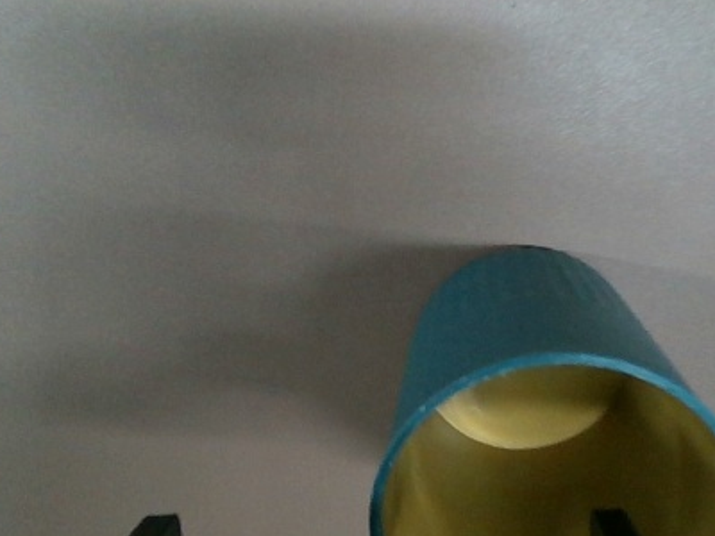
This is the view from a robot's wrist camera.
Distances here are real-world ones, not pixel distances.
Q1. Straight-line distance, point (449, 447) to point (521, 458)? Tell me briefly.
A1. roughly 25 millimeters

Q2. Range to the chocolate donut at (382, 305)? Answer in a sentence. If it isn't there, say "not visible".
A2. not visible

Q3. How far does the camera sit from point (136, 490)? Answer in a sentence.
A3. That's 261 millimeters.

